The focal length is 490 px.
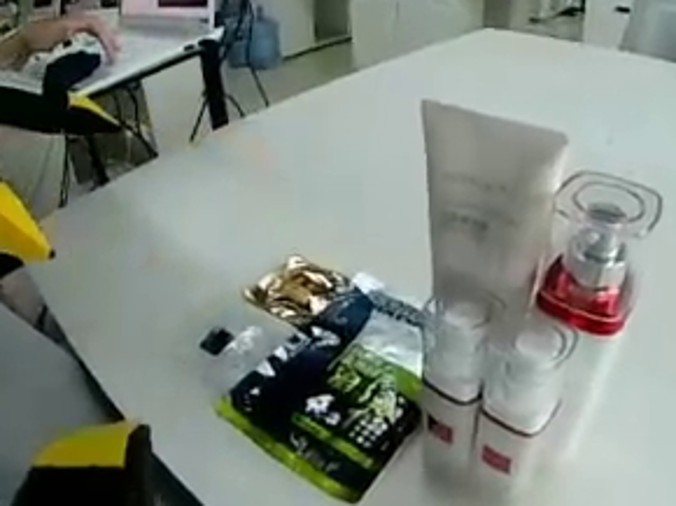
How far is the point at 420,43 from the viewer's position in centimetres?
277.3

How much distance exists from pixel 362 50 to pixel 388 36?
0.250 metres

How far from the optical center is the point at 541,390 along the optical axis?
0.544 feet

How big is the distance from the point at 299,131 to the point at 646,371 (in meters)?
0.517

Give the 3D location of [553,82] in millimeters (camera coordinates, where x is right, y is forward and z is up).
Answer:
(366, 753, 294)

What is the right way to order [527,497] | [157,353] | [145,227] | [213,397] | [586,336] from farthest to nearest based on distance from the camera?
1. [145,227]
2. [157,353]
3. [213,397]
4. [527,497]
5. [586,336]

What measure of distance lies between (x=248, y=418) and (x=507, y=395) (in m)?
0.176

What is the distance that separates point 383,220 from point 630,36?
1.057 m

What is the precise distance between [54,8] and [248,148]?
3.727 feet

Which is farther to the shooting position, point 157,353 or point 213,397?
point 157,353

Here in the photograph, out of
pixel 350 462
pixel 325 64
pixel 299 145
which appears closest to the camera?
pixel 350 462

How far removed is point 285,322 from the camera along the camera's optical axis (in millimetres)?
360

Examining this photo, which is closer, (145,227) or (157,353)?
(157,353)

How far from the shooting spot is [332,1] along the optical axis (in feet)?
11.881

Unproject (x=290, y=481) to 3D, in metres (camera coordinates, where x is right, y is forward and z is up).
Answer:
(-0.031, 0.255, -0.128)

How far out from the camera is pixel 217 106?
2.866ft

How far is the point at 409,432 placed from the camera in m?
0.270

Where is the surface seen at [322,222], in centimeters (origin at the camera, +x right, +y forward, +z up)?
(-1.4, 46.2, 2.8)

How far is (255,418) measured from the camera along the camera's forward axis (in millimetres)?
293

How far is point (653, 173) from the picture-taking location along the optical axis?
47.3 cm

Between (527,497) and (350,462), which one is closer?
(527,497)

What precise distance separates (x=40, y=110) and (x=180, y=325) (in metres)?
0.189

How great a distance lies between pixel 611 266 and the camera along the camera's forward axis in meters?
0.159
